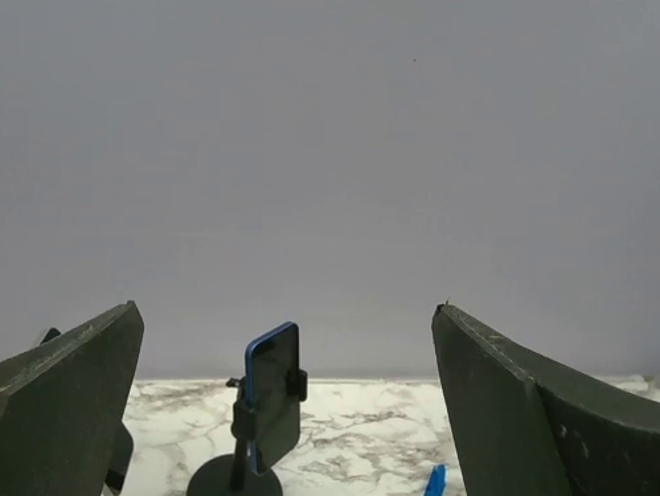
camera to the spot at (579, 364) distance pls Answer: 95.5 centimetres
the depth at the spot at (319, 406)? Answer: 77.3 centimetres
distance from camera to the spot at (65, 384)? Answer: 10.1 centimetres
